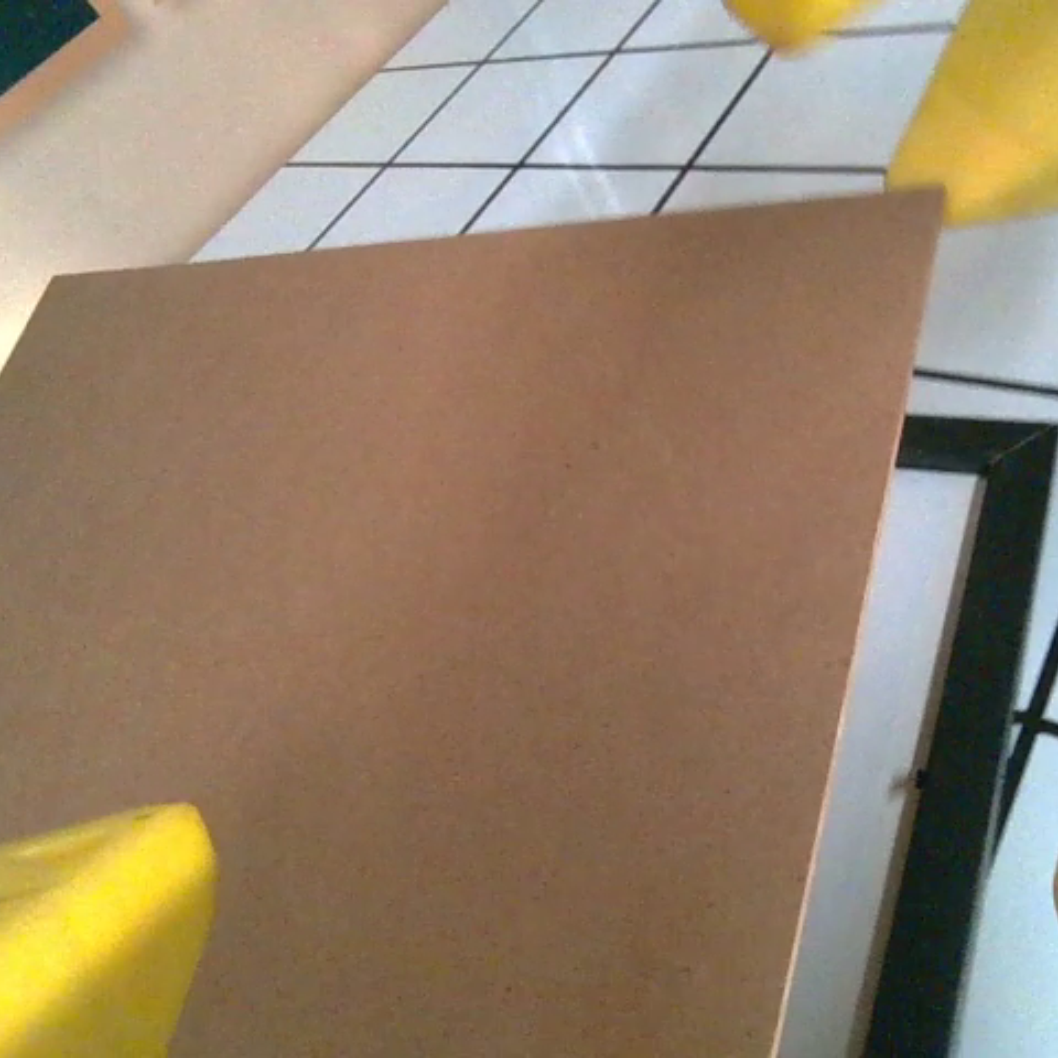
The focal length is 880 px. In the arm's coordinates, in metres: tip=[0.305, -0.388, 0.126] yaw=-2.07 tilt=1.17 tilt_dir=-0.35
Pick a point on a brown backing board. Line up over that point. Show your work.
Brown backing board: pixel (441, 563)
Spot straight below the gripper: (713, 930)
Error right in the image ≈ -0.046 m
Error up in the image ≈ 0.068 m
Image right, in the arm's axes = (cos(yaw), sin(yaw)) = (cos(-2.07), sin(-2.07)) = (-0.479, -0.878)
Image up, in the arm's axes = (-sin(yaw), cos(yaw)) = (0.878, -0.479)
Move = error right * image right + error up * image up = -0.046 * (-0.479, -0.878) + 0.068 * (0.878, -0.479) = (0.082, 0.008) m
New position = tip + move = (0.305, -0.388) + (0.082, 0.008) = (0.387, -0.380) m
Distance to move = sqrt(0.082^2 + 0.008^2) = 0.082 m
Lined up before moving (within 0.02 m)? 0.082 >= 0.02, so no
